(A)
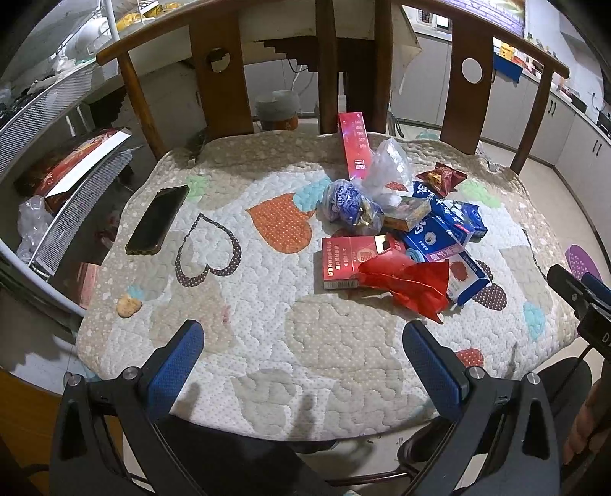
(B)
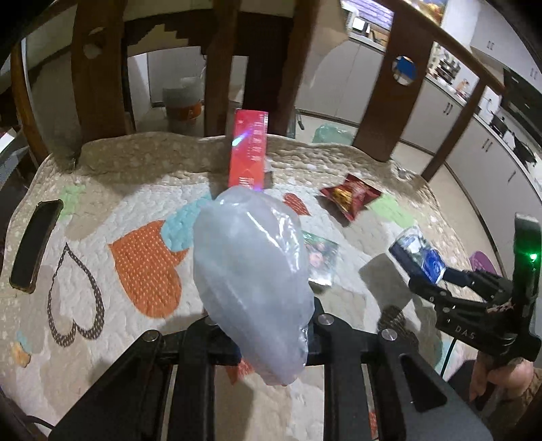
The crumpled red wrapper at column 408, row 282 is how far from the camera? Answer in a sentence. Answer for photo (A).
The photo places the crumpled red wrapper at column 408, row 282 at a depth of 21.0 cm.
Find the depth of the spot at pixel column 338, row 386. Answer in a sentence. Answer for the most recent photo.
Looking through the camera, the spot at pixel column 338, row 386 is about 4.4 cm away.
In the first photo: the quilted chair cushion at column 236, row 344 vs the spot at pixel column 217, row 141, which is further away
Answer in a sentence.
Of the quilted chair cushion at column 236, row 344 and the spot at pixel column 217, row 141, the more distant from the viewpoint is the spot at pixel column 217, row 141.
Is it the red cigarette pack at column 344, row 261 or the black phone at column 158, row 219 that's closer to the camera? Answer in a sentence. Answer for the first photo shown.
For the red cigarette pack at column 344, row 261 versus the black phone at column 158, row 219, closer to the camera is the red cigarette pack.
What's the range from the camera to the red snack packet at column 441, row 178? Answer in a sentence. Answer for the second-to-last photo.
From the lens, the red snack packet at column 441, row 178 is about 33.1 cm away.
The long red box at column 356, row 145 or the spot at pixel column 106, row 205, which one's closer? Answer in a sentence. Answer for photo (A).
From the camera's viewpoint, the closer of the spot at pixel column 106, row 205 and the long red box at column 356, row 145 is the long red box at column 356, row 145.
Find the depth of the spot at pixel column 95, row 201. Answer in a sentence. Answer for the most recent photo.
The distance between the lens and the spot at pixel column 95, row 201 is 23.2 cm.
